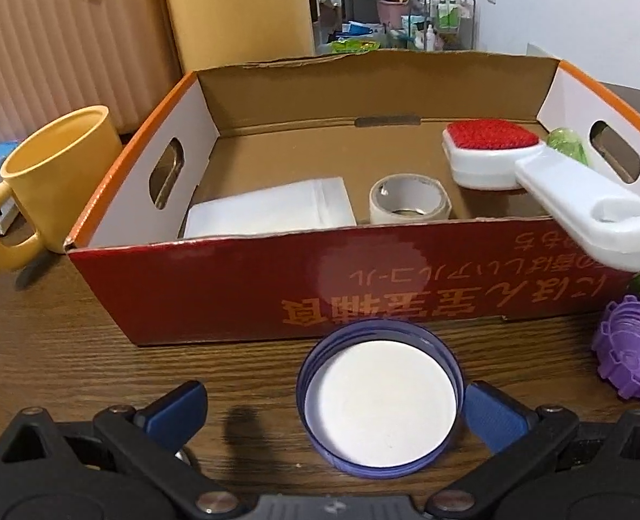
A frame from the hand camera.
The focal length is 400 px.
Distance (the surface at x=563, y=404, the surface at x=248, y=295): 14.6 cm.
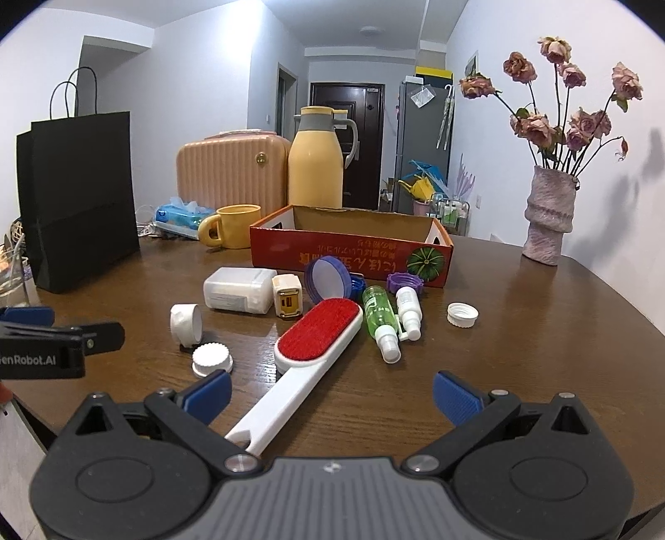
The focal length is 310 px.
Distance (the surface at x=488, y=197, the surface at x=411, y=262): 156.0 cm.
